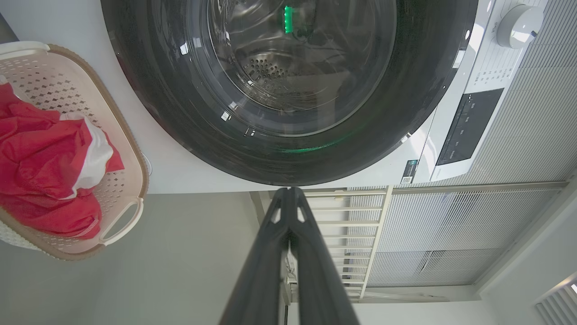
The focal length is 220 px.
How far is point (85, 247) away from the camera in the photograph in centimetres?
35.2

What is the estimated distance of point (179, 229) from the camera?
0.85 meters

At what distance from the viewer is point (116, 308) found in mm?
545

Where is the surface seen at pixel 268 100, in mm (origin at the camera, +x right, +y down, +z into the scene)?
(-39, -137, 411)

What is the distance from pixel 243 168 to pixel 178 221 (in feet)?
1.90

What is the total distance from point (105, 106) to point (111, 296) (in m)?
0.48

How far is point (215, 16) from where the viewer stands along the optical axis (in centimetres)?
32.2

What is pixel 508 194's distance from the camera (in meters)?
1.81

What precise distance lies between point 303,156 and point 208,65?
22.7 cm

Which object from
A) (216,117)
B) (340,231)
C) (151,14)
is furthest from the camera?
(340,231)

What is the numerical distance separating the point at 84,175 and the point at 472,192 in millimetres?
2413

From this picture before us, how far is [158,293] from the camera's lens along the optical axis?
71.8cm

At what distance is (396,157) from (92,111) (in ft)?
1.82

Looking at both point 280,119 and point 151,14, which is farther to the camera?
point 280,119

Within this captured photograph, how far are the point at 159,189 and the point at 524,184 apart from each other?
8.488ft

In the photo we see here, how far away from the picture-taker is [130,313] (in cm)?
59.5

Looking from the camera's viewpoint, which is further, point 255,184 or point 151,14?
point 255,184

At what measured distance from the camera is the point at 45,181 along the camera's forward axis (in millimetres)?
307

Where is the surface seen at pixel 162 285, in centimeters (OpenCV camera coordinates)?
(-43.8, 38.6, 74.1)

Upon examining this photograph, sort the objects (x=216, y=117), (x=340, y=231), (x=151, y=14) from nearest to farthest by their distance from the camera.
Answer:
(x=151, y=14) → (x=216, y=117) → (x=340, y=231)

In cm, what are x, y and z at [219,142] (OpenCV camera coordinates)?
(-12.8, -5.7, 40.5)

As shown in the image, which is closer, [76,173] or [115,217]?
[76,173]

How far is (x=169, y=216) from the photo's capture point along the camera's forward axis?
0.79m
